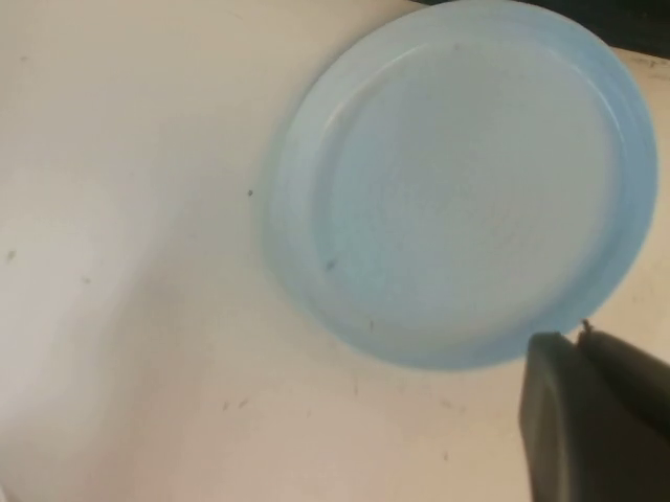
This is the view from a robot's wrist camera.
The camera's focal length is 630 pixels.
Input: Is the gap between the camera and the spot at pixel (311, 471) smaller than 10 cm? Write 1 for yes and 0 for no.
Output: 0
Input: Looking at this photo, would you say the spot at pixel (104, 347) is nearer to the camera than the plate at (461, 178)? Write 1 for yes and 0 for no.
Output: 0
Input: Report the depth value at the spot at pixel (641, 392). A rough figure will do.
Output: About 9 cm.
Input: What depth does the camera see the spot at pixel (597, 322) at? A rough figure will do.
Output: About 29 cm.
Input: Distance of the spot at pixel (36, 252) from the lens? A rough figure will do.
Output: About 45 cm.
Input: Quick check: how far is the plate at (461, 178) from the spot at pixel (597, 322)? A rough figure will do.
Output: About 10 cm.
